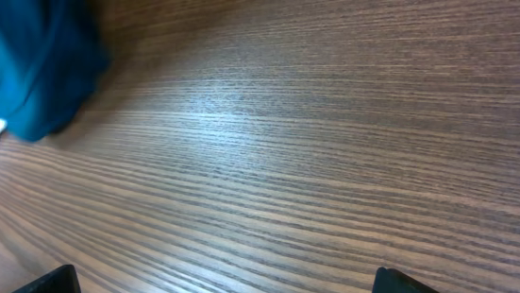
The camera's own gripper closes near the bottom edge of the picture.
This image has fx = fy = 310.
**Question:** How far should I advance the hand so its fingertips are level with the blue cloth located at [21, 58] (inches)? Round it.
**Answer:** 8 inches.

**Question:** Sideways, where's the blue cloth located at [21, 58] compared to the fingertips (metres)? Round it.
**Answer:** 0.18 metres left.

